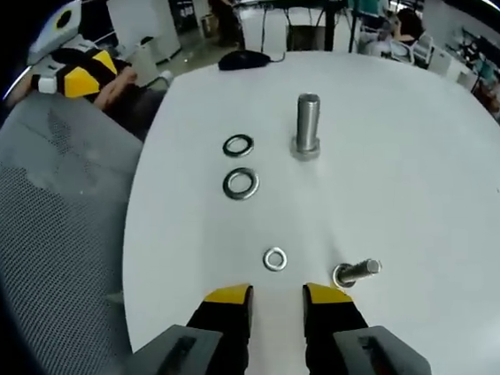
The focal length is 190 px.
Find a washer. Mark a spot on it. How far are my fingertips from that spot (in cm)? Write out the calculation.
Where the fingertips would meet: pixel (287, 278), depth ~ 12.8 cm
Washer: pixel (240, 172), depth ~ 18.5 cm
Forward = object depth - fingertip depth = 18.5 - 12.8 = 5.7 cm
Right of the fingertips ~ -4.3 cm
Down from the fingertips ~ -8.6 cm
Total distance = sqrt(forward**2 + right**2 + down**2) = sqrt(5.7**2 + (-4.3)**2 + (-8.6)**2) = 11.2 cm
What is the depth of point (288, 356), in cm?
10.7
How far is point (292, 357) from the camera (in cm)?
10.6
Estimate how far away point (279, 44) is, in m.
1.402
